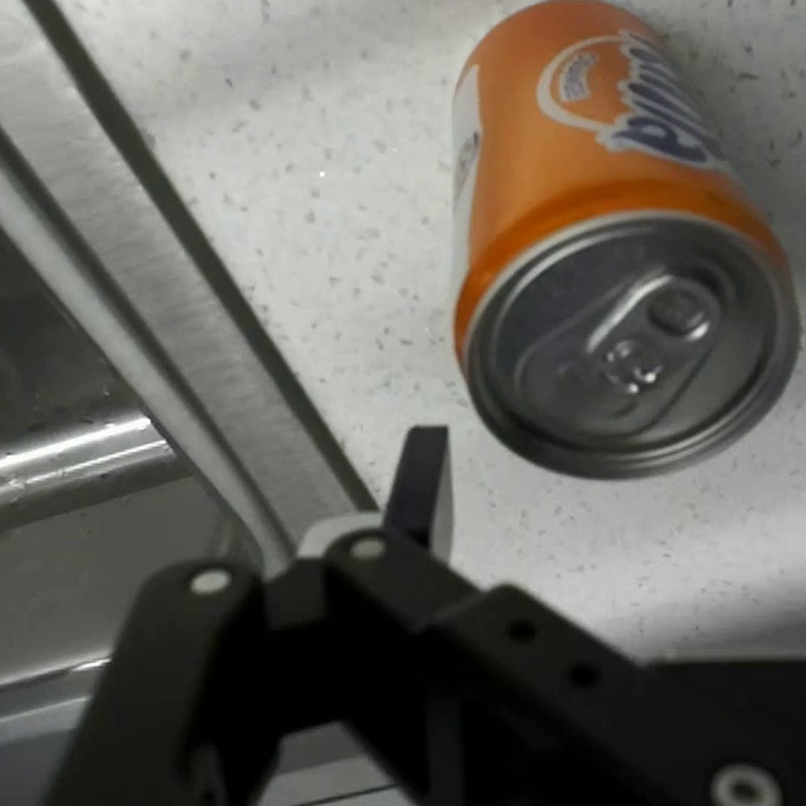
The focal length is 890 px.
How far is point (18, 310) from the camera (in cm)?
40.4
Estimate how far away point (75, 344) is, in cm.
41.0
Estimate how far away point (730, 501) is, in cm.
31.8
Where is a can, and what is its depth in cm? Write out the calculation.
Position in the image: (577, 159)
Edges: (452, 327), (728, 165)
Span in the image = sqrt((728 - 452)**2 + (327 - 165)**2) = 320 px
Real span ~ 5.1 cm
Depth = focal length * real span / span in the image = 890 * 5.1 / 320 = 14.2 cm
